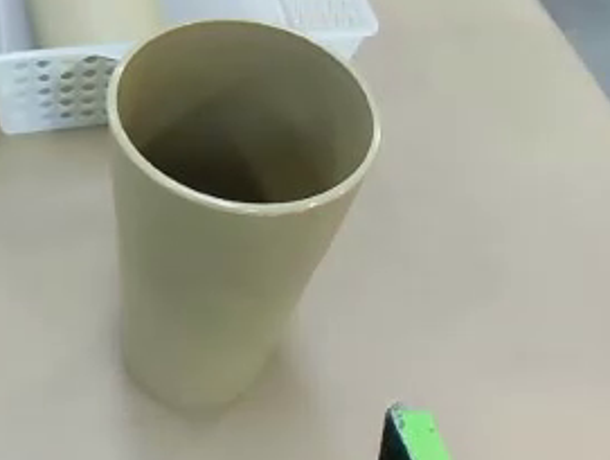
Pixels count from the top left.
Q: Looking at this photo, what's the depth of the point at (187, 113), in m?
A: 0.294 m
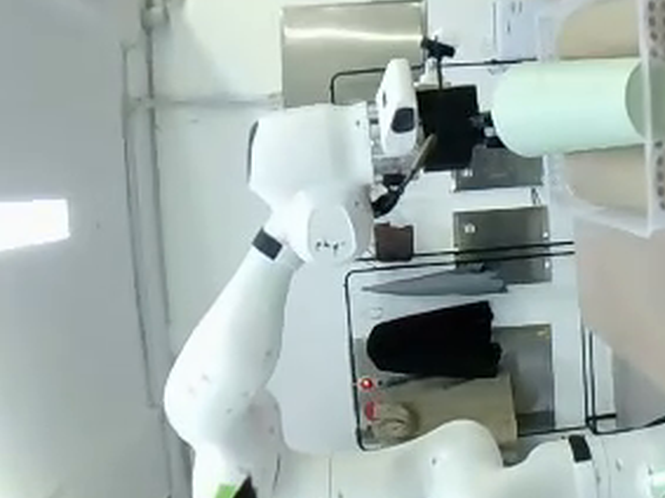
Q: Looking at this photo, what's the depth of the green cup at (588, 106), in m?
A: 0.623 m
